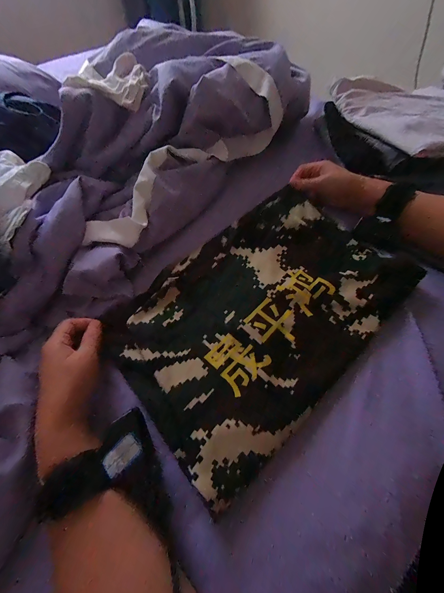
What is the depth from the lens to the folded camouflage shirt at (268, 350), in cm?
31.5
